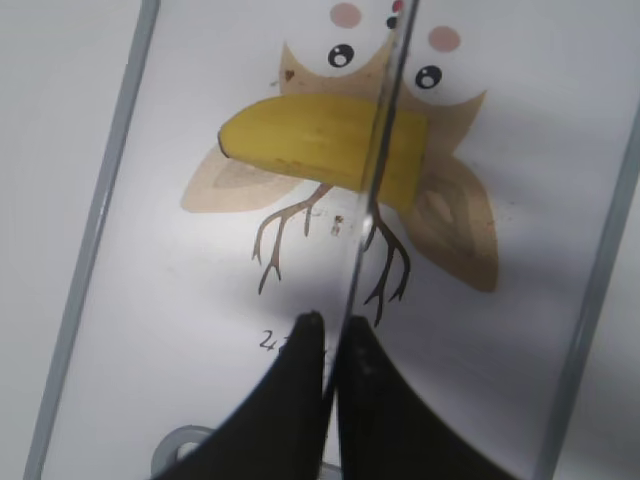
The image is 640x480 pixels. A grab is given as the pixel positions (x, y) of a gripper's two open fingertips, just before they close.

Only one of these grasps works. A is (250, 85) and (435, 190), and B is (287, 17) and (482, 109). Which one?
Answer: A

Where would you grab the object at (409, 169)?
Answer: [[305, 209], [340, 75]]

